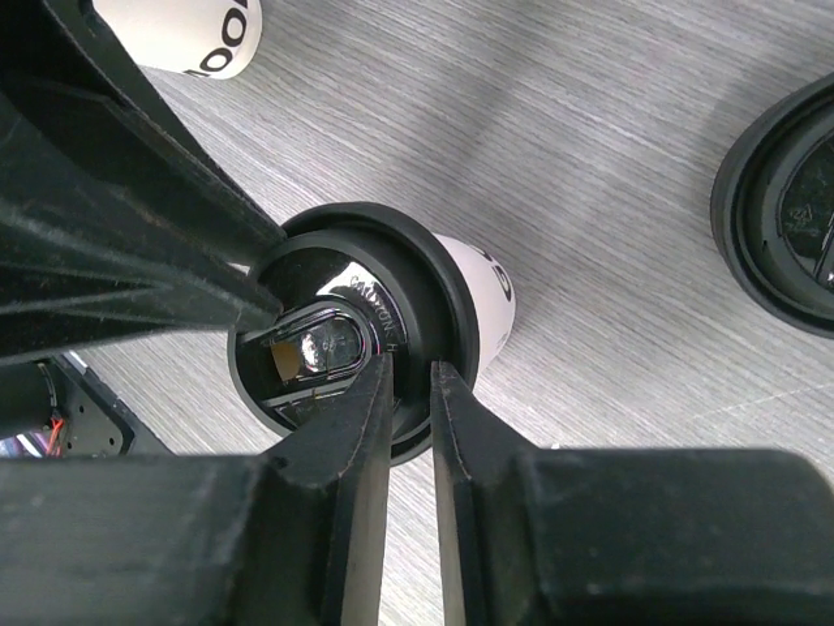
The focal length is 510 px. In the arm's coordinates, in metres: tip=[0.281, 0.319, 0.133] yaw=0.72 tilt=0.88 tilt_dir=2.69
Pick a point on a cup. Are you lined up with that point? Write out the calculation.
Cup: pixel (206, 38)
Going straight down, the gripper lands at: (409, 374)
Offset right in the image ≈ -0.155 m
Offset up in the image ≈ 0.151 m
Image right, in the arm's axes = (cos(yaw), sin(yaw)) = (cos(0.72), sin(0.72)) = (0.752, 0.659)
Image up, in the arm's axes = (-sin(yaw), cos(yaw)) = (-0.659, 0.752)
Move = offset right * image right + offset up * image up = -0.155 * (0.752, 0.659) + 0.151 * (-0.659, 0.752) = (-0.216, 0.011) m
Goal = tip + move = (0.281, 0.319) + (-0.216, 0.011) = (0.065, 0.330) m
Length of the move = sqrt((-0.216)^2 + 0.011^2) = 0.216 m
Lined up (within 0.02 m)? 0.216 >= 0.02, so no
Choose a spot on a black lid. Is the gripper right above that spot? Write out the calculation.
Black lid: pixel (774, 183)
Going straight down, the gripper lands at: (409, 374)
Offset right in the image ≈ 0.096 m
Offset up in the image ≈ 0.058 m
Image right, in the arm's axes = (cos(yaw), sin(yaw)) = (cos(0.72), sin(0.72)) = (0.752, 0.659)
Image up, in the arm's axes = (-sin(yaw), cos(yaw)) = (-0.659, 0.752)
Move = offset right * image right + offset up * image up = 0.096 * (0.752, 0.659) + 0.058 * (-0.659, 0.752) = (0.034, 0.107) m
Goal = tip + move = (0.281, 0.319) + (0.034, 0.107) = (0.315, 0.426) m
Length of the move = sqrt(0.034^2 + 0.107^2) = 0.112 m
Lined up (within 0.02 m)? 0.112 >= 0.02, so no
